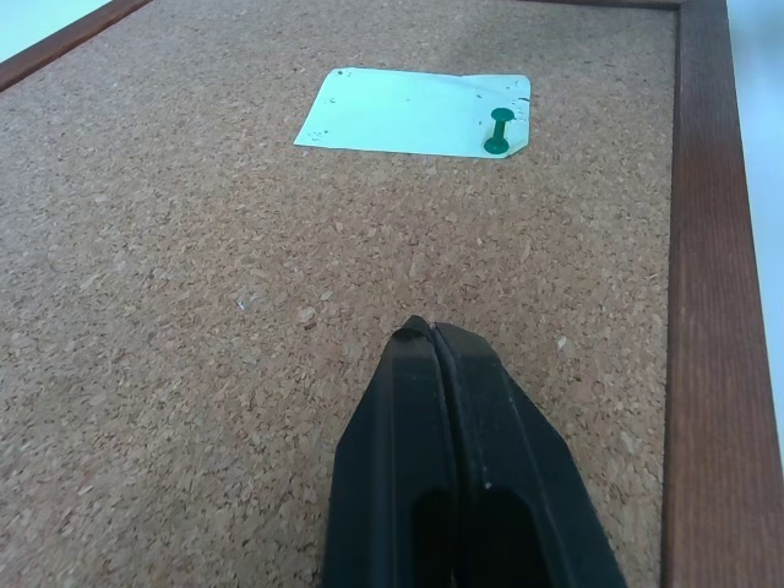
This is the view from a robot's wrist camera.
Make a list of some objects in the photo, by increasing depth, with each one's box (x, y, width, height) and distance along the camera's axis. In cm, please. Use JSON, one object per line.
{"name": "green push pin", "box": [484, 108, 30, 46], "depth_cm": 15.6}
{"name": "light green paper", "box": [295, 67, 235, 91], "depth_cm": 17.5}

